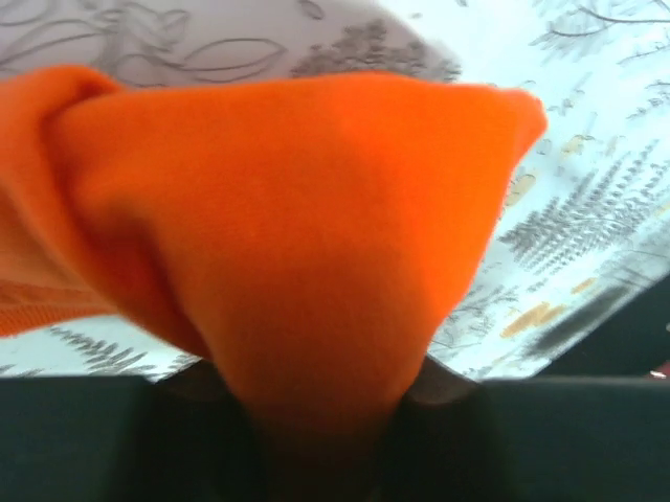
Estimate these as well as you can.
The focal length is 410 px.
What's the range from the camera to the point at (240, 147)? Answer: Close to 6.7cm.
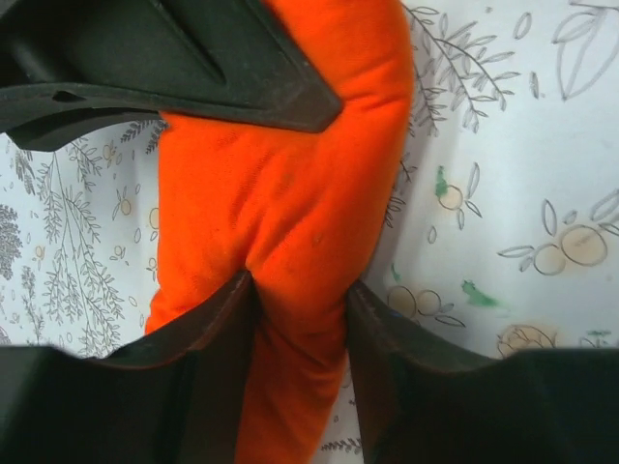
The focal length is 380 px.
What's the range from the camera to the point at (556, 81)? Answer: Close to 11.5cm.
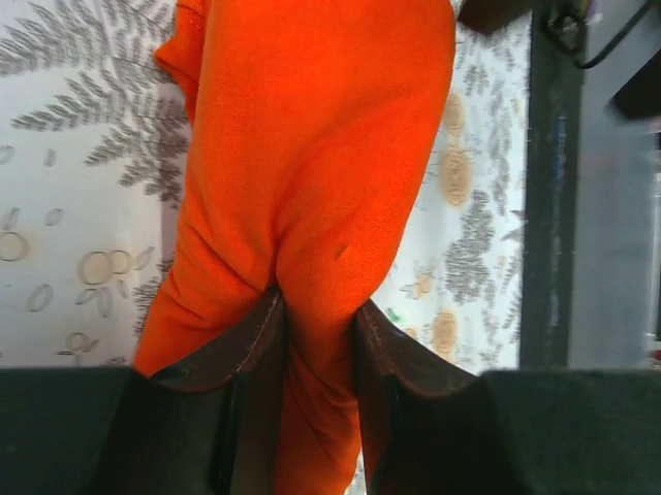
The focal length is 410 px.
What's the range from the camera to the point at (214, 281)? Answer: Close to 12.9cm.
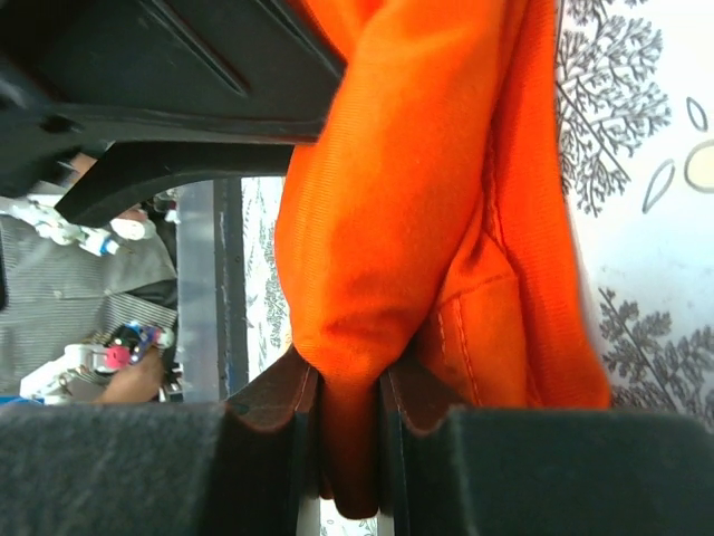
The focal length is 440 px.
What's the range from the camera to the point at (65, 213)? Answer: Close to 16.0cm.
